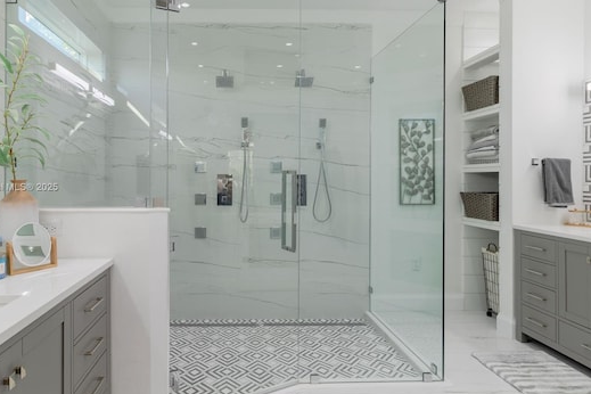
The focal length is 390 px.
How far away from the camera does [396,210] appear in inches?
116

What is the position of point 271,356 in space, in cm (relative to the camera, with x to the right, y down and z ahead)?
(-16, 104, 259)

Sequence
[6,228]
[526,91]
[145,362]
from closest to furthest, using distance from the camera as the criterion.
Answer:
[6,228], [145,362], [526,91]

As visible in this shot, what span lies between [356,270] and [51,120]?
2309 millimetres

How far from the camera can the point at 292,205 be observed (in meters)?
2.73

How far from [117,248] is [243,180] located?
101 cm

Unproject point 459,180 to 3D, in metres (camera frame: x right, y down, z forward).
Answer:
(1.57, -0.16, 3.86)

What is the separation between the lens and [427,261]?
2.74 metres

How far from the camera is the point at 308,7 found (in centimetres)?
256

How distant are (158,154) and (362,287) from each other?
1.89 metres

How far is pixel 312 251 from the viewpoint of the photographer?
2979 mm

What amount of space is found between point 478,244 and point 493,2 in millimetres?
2205

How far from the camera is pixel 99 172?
2.03 m

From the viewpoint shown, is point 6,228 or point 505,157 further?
point 505,157

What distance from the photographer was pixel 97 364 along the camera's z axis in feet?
5.57

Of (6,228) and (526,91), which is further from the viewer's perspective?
(526,91)

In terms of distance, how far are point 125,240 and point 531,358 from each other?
2.77m

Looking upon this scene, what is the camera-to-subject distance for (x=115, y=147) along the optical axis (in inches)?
80.4

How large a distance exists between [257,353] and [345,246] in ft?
3.36

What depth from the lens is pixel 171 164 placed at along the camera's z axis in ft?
7.39

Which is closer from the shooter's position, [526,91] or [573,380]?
[573,380]

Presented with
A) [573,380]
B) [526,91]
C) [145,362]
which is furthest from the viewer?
[526,91]

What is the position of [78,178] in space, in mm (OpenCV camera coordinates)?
(-1137, -98, 2002)
